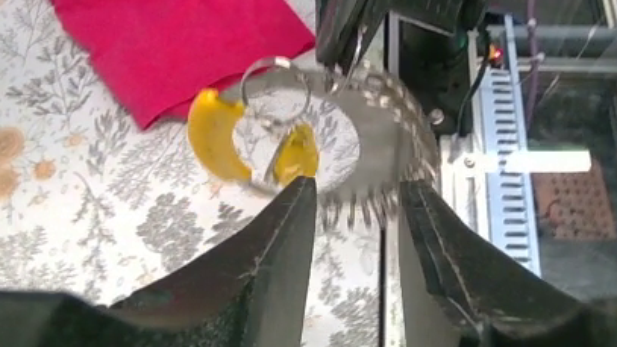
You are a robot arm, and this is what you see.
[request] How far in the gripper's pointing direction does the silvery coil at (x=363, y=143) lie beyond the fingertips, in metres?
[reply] About 0.029 metres.
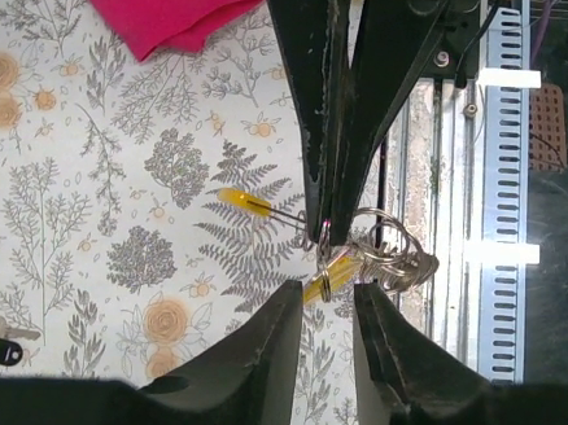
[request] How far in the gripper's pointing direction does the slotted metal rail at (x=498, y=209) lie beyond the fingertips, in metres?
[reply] About 0.222 metres.
